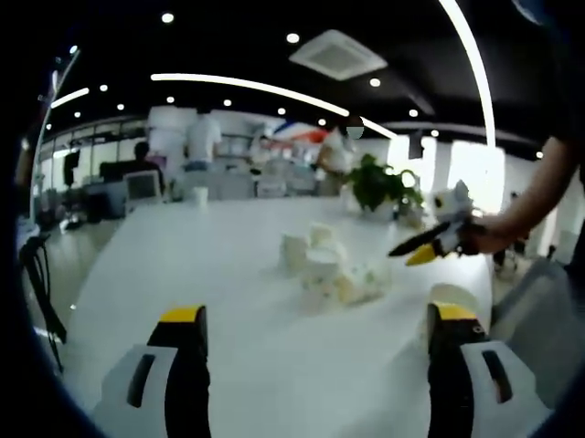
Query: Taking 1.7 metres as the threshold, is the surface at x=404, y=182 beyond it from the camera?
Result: nope
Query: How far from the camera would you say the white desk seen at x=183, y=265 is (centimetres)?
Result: 33.1 centimetres
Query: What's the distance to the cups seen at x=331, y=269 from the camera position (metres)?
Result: 0.263 metres
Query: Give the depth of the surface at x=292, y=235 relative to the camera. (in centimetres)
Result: 35.2 centimetres
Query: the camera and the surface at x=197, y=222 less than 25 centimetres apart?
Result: nope
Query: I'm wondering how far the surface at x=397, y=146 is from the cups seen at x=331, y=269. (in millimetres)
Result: 6212 millimetres
